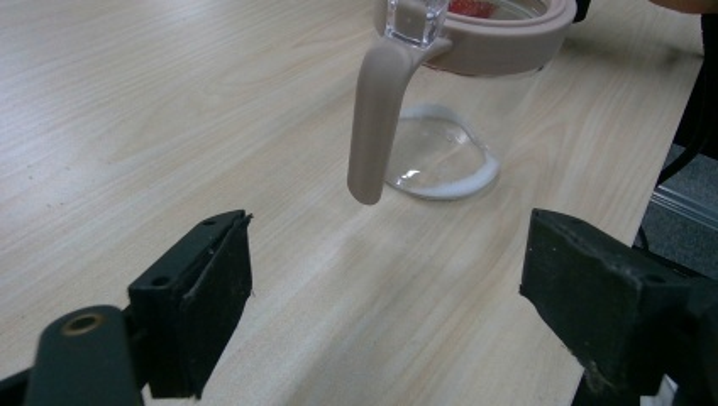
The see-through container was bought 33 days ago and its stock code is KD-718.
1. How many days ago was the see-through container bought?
It was bought 33 days ago.
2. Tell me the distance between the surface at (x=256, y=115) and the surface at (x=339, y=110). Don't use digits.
Five centimetres.
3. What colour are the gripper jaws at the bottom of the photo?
Black
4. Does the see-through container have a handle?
Yes, it does.
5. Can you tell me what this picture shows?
A see-through container with a handle stands on a wood-grain table, with two gripper jaws in the foreground.
